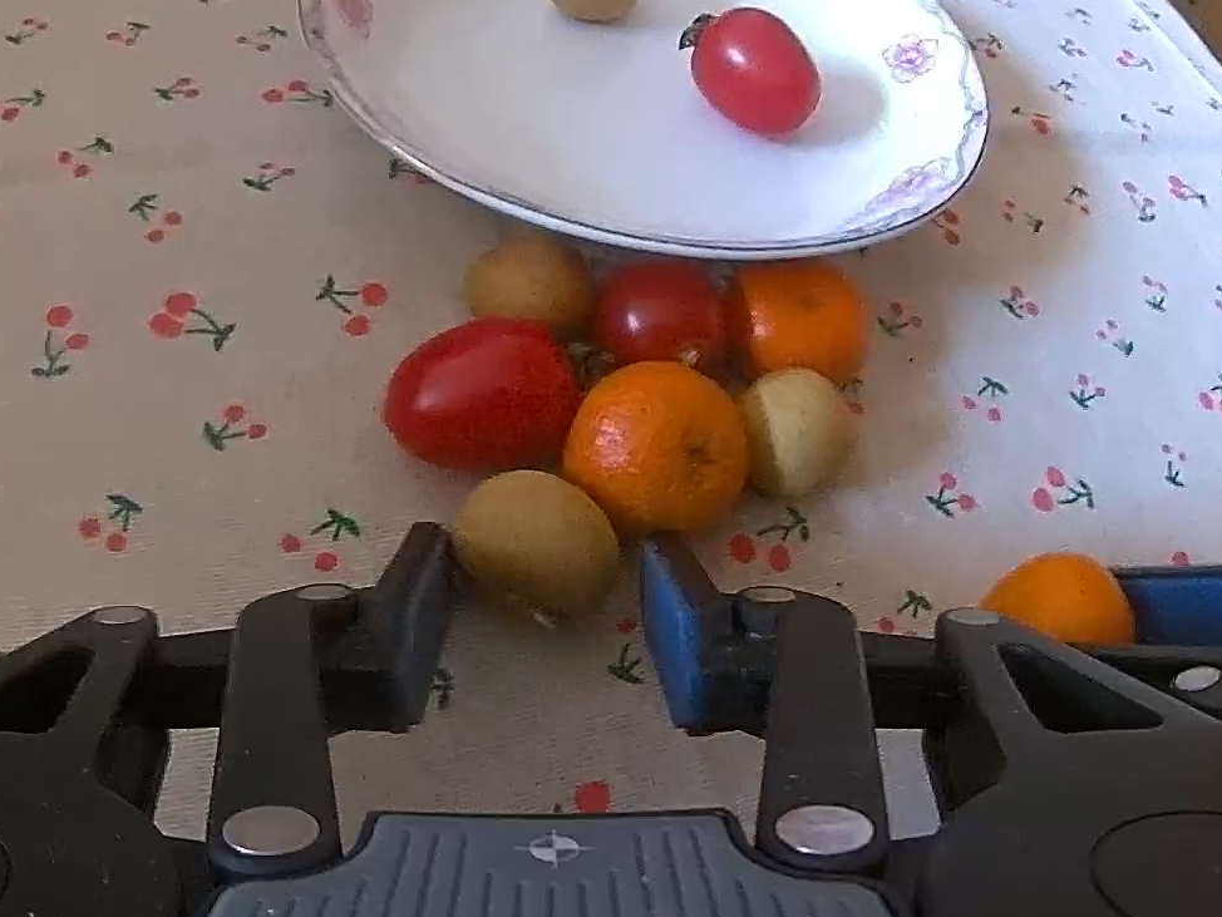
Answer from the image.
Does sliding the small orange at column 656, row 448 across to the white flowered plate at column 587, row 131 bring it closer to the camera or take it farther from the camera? Farther
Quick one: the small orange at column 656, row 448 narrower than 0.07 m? Yes
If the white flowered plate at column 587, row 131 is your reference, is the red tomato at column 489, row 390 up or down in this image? Down
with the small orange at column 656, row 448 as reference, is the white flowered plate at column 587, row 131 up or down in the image Up
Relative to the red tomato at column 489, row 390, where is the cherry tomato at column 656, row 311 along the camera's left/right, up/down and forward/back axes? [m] 0.032 m right, 0.015 m up, 0.015 m forward
